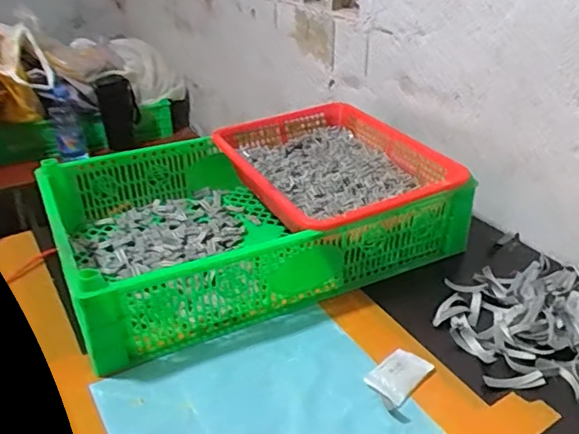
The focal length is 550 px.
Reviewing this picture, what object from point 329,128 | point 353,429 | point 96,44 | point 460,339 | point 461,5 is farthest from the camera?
point 96,44

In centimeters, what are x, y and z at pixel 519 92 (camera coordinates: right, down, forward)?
(28.5, -15.5, 68.2)

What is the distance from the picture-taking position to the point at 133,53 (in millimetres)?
1559

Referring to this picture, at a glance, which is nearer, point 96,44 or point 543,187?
point 543,187

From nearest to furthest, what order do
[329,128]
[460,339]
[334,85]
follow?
[460,339] → [329,128] → [334,85]

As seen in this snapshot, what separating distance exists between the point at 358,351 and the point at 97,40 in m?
1.308

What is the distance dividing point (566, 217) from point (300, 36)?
0.620 m

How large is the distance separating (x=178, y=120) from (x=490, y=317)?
119.3 cm

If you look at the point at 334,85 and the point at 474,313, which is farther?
the point at 334,85

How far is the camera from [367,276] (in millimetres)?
654

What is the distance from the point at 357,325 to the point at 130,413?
247 millimetres

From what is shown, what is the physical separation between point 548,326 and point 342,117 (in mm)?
425

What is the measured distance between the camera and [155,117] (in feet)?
5.048

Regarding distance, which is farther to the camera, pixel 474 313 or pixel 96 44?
pixel 96 44

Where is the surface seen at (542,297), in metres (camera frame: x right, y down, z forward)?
(0.277, 0.088, 0.603)

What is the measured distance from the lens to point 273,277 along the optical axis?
1.920ft

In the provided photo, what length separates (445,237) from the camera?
2.258ft

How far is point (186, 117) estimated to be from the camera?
5.196 ft

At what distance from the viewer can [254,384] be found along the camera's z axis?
1.670 feet

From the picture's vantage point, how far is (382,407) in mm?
491

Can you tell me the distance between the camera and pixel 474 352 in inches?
21.57

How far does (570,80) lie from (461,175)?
161 mm

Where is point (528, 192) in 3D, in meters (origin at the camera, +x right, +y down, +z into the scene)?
(0.309, -0.032, 0.712)
